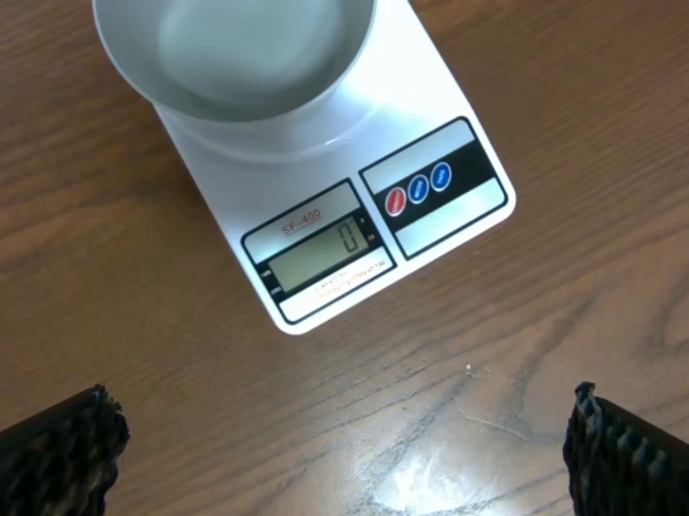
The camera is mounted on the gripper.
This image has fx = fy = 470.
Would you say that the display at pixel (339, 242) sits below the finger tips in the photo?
no

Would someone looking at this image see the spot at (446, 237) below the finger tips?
no

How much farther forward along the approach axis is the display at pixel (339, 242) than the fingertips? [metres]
0.159 metres

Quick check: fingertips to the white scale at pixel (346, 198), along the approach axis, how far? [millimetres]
169 millimetres

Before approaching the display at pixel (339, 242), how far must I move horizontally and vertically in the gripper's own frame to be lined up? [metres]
left: 0.005 metres / down: 0.031 metres

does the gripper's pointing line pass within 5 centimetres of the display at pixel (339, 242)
yes

